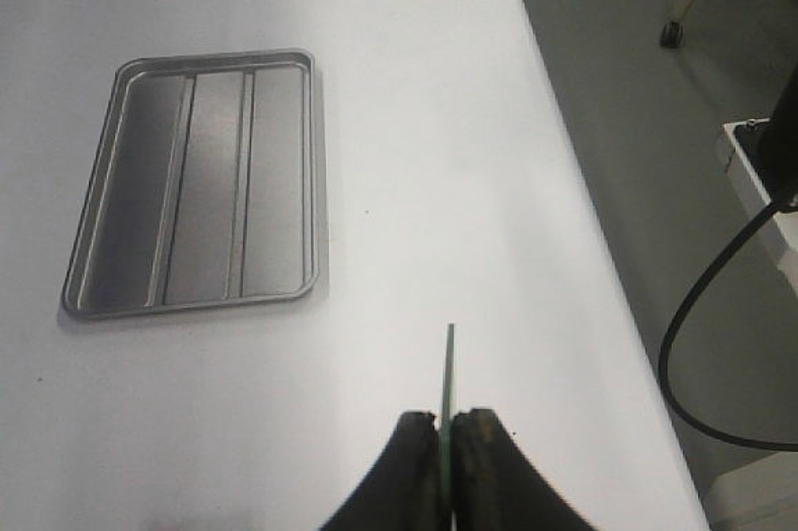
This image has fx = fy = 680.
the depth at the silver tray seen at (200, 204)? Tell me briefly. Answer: From the lens, the silver tray seen at (200, 204) is about 0.446 m away.
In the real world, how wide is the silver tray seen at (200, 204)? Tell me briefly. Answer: The silver tray seen at (200, 204) is approximately 0.144 m in width.
